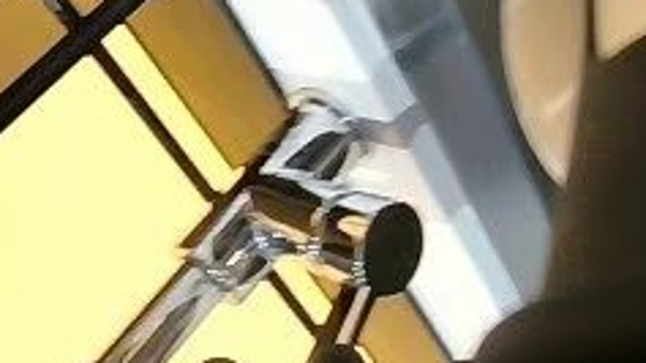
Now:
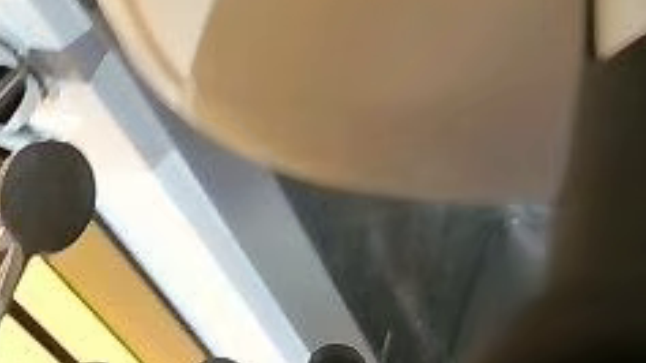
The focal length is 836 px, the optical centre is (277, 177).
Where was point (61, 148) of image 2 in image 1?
[404, 209]
